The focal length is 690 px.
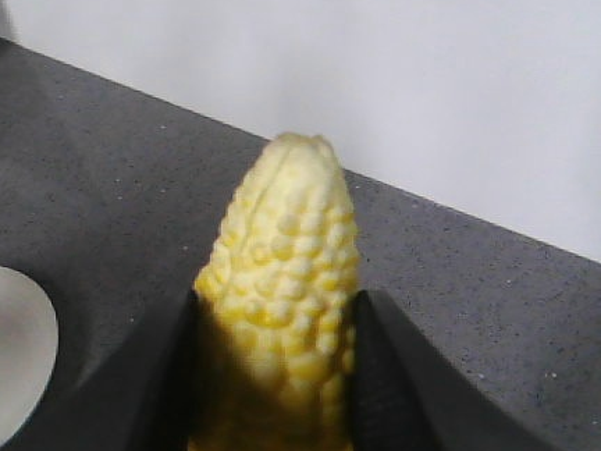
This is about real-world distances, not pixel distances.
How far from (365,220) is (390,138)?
0.080 meters

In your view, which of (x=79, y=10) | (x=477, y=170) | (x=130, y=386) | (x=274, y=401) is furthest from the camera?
(x=79, y=10)

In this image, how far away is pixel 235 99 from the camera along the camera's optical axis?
27.42 inches

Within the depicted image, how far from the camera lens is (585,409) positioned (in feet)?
1.678

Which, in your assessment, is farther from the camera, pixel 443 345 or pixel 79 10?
pixel 79 10

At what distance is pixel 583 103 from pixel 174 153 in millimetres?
396

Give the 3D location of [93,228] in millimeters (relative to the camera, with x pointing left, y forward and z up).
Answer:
(197, 655, -3)

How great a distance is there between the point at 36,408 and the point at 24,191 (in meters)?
0.247

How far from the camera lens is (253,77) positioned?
65.9 cm

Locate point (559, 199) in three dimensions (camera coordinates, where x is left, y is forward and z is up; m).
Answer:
(-0.211, 0.567, 0.022)

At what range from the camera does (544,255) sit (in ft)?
1.965

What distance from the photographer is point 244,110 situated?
0.702 meters

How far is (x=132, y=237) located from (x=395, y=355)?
57.5 cm

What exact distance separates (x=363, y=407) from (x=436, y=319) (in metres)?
0.475

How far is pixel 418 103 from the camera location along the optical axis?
0.574 metres

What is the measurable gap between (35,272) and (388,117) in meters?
0.349

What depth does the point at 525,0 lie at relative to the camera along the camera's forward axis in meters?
0.466

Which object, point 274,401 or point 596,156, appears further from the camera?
point 596,156

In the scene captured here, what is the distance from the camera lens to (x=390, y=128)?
61.0 centimetres

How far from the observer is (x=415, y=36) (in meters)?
0.530

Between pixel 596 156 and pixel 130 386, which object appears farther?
pixel 596 156

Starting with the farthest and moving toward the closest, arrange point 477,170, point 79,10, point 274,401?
point 79,10 → point 477,170 → point 274,401

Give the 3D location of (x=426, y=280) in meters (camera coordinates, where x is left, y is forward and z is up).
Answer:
(-0.107, 0.590, -0.046)
